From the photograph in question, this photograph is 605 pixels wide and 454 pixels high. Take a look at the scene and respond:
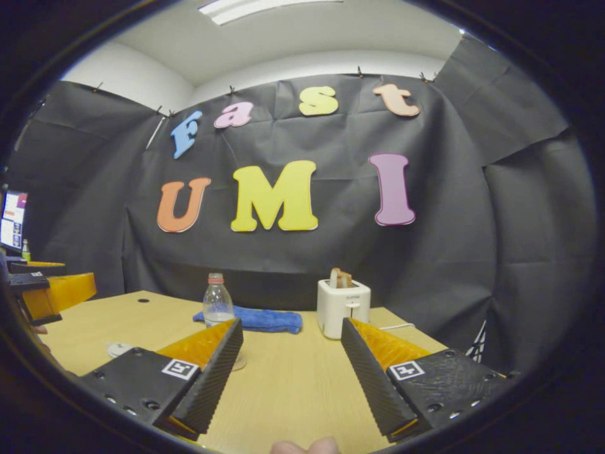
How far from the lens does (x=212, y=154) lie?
92.6 centimetres

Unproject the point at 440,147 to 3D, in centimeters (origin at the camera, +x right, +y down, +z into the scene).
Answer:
(58.4, -38.1, 64.4)

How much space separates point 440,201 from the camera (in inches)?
24.23

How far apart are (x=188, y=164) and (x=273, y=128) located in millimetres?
529

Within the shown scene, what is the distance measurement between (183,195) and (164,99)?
1.592 metres

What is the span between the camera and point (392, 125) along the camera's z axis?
731 millimetres

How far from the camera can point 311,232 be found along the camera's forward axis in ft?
2.349

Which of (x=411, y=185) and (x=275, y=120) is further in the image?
(x=275, y=120)

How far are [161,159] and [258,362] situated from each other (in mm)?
1397

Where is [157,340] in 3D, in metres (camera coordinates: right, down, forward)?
(-0.386, 0.346, 0.352)

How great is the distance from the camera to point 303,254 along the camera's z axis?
27.84 inches

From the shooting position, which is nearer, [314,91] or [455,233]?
[455,233]

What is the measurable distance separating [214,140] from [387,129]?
883 millimetres

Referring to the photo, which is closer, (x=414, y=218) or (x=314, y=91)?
(x=414, y=218)

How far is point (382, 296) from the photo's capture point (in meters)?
0.675

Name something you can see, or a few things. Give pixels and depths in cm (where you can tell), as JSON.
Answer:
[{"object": "teapot", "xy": [118, 349]}, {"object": "bottle", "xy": [217, 299], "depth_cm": 34.6}]

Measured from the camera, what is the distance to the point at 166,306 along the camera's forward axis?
2.125ft

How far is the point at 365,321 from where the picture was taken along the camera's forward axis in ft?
1.537
